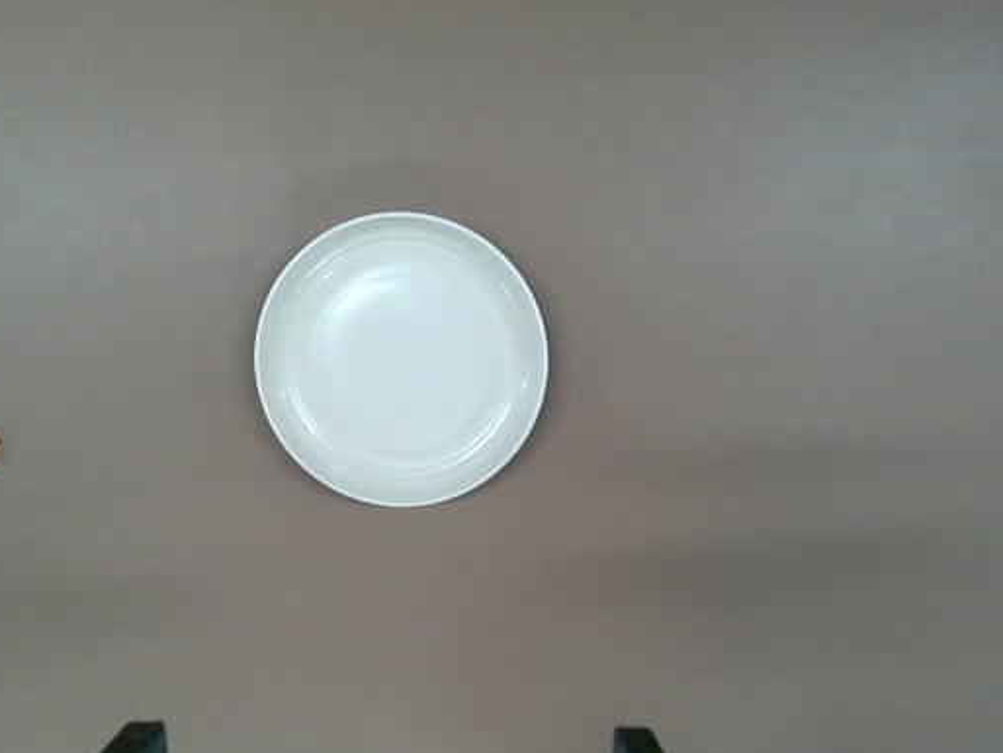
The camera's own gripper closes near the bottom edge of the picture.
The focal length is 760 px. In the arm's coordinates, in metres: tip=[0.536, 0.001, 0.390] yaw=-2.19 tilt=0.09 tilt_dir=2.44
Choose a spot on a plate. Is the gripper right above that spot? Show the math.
Plate: pixel (399, 339)
Where the gripper would land: (429, 443)
Offset right in the picture: about -0.020 m
Offset up in the picture: about 0.074 m
Picture right, in the arm's axes = (cos(yaw), sin(yaw)) = (cos(-2.19), sin(-2.19)) = (-0.580, -0.814)
Picture up, in the arm's axes = (-sin(yaw), cos(yaw)) = (0.814, -0.580)
Move = offset right * picture right + offset up * picture up = -0.020 * (-0.580, -0.814) + 0.074 * (0.814, -0.580) = (0.072, -0.027) m
Goal = tip + move = (0.536, 0.001) + (0.072, -0.027) = (0.608, -0.026) m
Distance to move = sqrt(0.072^2 + (-0.027)^2) = 0.077 m
Lined up (within 0.02 m)? 0.077 >= 0.02, so no
